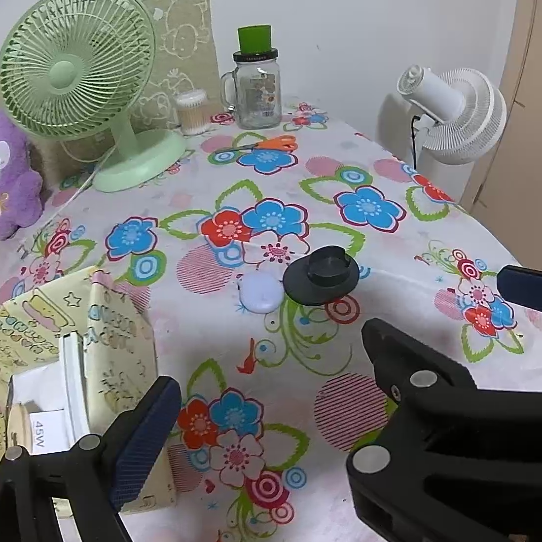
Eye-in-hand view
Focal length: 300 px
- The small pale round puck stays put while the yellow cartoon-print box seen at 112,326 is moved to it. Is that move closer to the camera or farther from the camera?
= farther
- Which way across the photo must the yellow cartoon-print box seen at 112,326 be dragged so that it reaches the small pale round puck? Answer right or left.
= right
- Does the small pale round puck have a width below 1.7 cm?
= No
